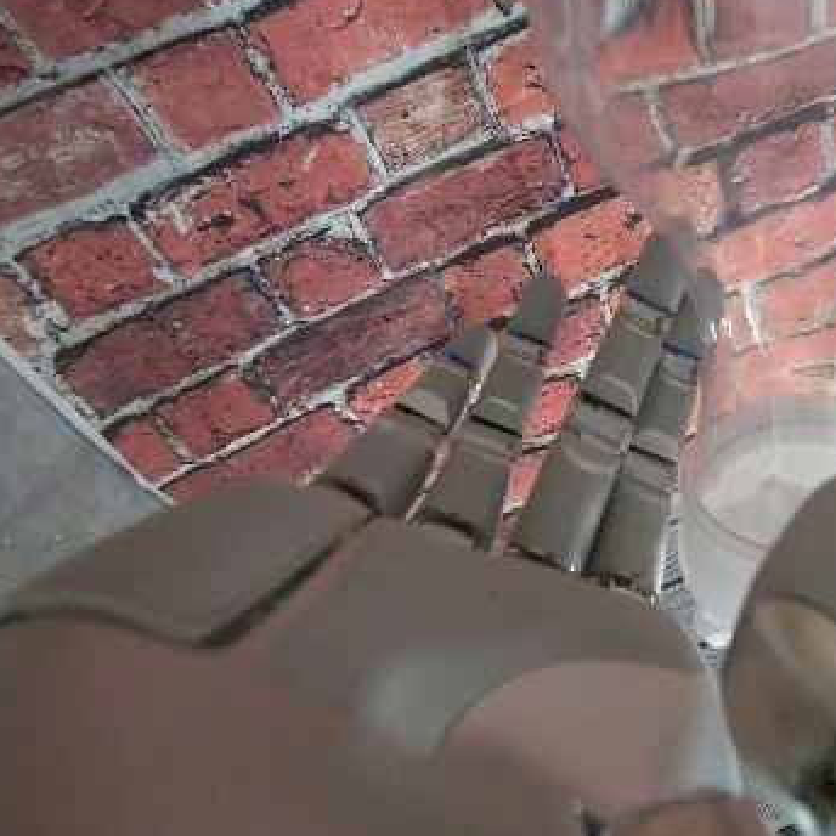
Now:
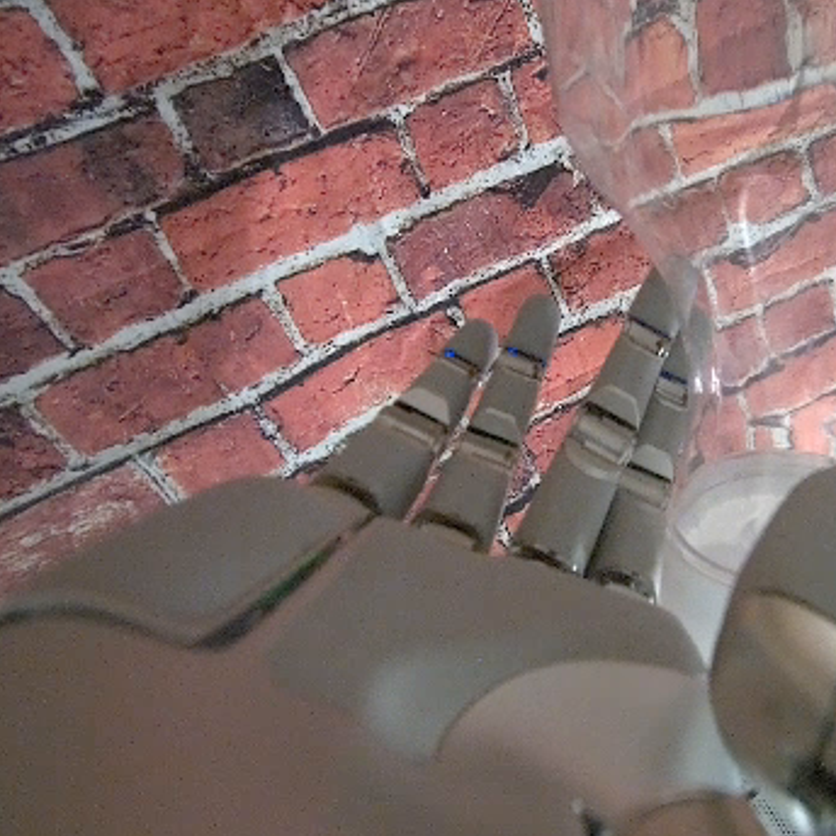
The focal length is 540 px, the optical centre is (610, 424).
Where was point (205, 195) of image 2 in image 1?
out of view
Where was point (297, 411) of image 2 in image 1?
[291, 47]
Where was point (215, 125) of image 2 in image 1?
out of view
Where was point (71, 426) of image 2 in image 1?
[30, 17]
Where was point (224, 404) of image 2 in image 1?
[203, 18]
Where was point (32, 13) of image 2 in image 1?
out of view
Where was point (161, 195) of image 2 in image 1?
out of view
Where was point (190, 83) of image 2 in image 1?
out of view
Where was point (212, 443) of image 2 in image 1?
[195, 72]
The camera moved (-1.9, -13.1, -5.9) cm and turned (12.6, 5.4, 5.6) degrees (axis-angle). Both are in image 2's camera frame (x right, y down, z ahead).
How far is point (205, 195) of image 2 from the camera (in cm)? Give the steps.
Same point in image 1: out of view, so can't triangulate
Depth: about 41.6 cm
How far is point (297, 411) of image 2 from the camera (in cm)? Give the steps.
Same point in image 1: (291, 47)
Lens distortion: small, but non-square pixels can throw off triangulation
Depth: about 48.1 cm
